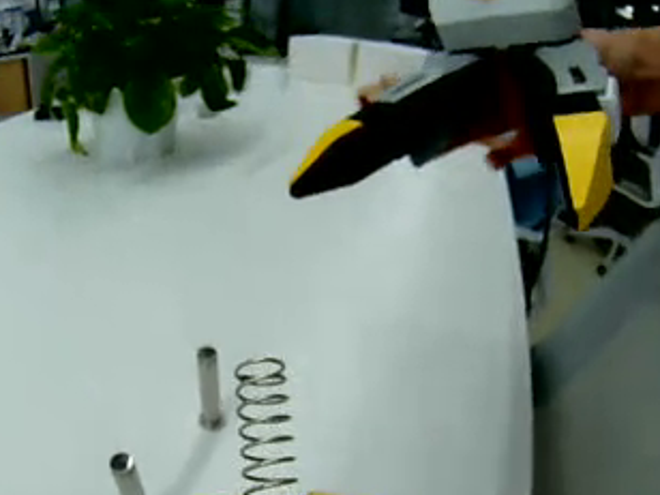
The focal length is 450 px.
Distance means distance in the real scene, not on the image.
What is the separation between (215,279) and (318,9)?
224.57 inches

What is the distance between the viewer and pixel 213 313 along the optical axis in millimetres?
367

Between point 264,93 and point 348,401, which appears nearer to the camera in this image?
point 348,401

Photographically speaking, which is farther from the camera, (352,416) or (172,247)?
(172,247)

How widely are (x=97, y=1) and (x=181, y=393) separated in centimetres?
60.5

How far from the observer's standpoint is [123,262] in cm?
41.8

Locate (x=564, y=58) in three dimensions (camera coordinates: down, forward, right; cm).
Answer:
(-9.3, 18.7, 11.7)

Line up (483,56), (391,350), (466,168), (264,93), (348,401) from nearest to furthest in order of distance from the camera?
(483,56) → (348,401) → (391,350) → (466,168) → (264,93)

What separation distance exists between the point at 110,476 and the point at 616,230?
2.83 metres

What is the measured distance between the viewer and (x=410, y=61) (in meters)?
1.50

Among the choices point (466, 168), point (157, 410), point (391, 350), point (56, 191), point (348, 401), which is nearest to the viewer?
point (157, 410)

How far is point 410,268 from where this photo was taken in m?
0.47

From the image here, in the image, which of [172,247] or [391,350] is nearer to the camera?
[391,350]

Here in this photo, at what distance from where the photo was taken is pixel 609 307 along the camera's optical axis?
318 mm

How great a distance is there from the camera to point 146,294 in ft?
1.24

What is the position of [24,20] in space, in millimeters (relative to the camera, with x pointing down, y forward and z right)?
(-3234, 4552, -3931)

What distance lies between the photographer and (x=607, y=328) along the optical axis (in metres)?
0.31

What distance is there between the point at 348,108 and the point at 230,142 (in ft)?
1.49

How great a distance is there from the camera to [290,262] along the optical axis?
45.2 centimetres

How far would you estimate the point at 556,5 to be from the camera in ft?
0.61

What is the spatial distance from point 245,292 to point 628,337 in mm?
326

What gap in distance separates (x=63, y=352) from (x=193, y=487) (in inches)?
6.36

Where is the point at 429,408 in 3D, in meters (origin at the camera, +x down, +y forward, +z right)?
(0.112, 0.304, 0.073)
